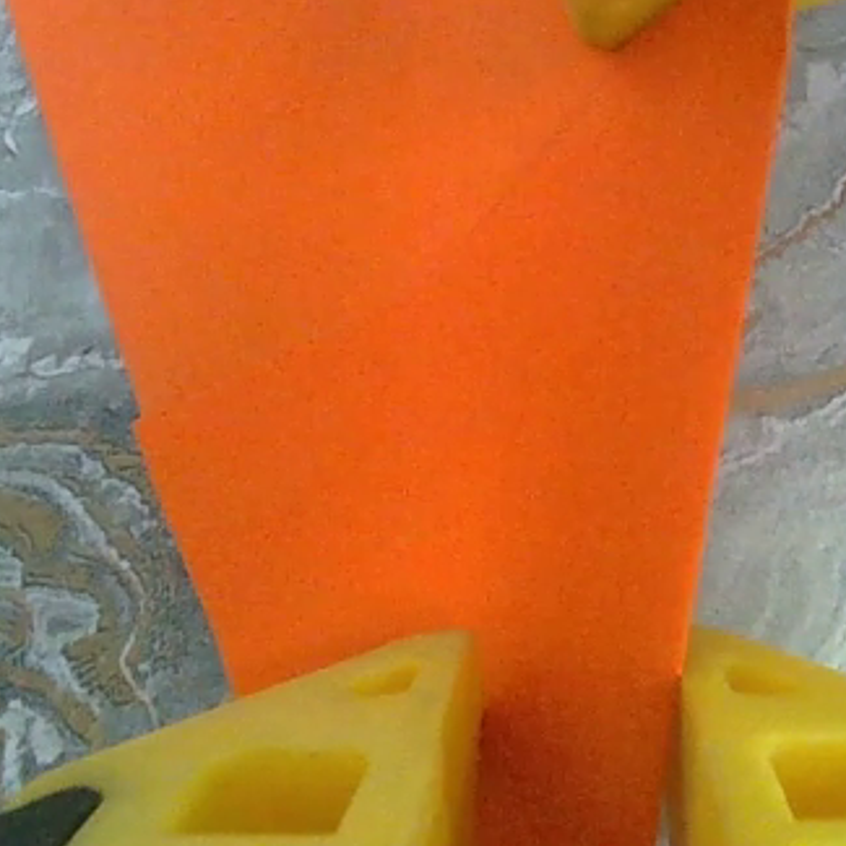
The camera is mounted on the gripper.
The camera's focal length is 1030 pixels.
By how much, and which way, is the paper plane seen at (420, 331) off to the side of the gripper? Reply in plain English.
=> The left-right offset of the paper plane seen at (420, 331) with respect to the end effector is 0.6 inches left.
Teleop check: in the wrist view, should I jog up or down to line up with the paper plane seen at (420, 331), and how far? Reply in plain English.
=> In gripper coordinates, the vertical delta from the gripper's pointing axis to the paper plane seen at (420, 331) is 0.8 inches up.
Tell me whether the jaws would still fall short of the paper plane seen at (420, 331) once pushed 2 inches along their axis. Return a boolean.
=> False
